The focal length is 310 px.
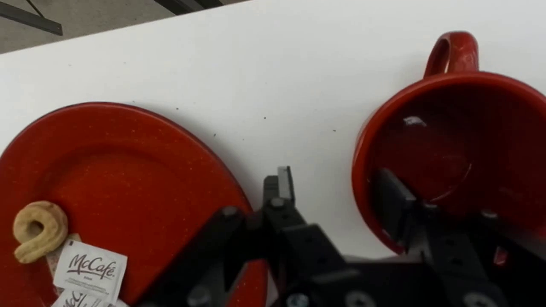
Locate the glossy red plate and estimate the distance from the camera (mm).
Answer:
[128,183], 266 mm

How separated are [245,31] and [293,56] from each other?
4.1 centimetres

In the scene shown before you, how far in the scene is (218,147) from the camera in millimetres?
249

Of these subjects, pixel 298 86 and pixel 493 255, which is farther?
pixel 298 86

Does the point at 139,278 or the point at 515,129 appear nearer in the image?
the point at 515,129

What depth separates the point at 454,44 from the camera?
0.561 ft

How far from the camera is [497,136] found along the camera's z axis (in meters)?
0.182

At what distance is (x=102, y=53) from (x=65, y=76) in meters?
0.042

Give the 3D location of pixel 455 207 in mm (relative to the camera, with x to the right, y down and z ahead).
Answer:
(118, 34, 202)

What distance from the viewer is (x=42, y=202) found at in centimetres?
27.4

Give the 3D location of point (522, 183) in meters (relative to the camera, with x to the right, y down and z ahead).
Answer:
(0.132, 0.016, 0.166)

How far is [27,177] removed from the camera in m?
0.271

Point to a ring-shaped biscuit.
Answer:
(40,230)

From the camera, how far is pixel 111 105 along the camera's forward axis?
238mm

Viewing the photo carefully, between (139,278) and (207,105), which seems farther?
(139,278)

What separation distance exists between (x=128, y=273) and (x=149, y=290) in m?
0.228

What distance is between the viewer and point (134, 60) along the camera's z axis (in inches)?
10.05

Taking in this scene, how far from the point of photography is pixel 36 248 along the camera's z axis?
272mm

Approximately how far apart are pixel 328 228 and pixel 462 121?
11.7 cm
